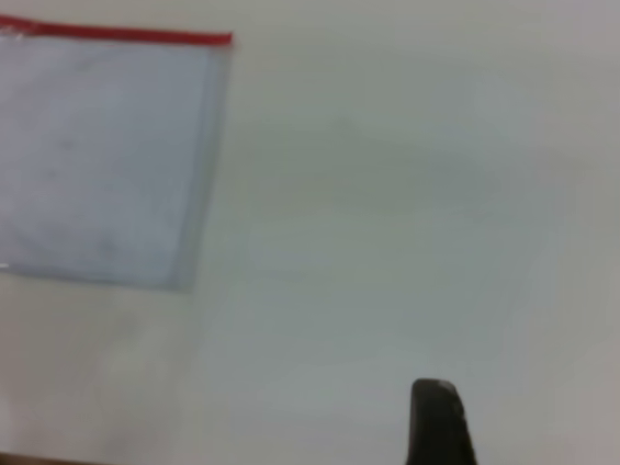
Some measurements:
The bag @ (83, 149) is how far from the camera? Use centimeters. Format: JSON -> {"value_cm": 57.4}
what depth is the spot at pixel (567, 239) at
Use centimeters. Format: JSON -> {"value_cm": 51.8}
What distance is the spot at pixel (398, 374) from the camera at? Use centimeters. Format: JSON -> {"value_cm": 49.2}
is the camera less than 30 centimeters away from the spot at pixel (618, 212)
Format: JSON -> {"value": false}
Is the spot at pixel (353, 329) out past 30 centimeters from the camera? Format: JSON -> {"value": true}
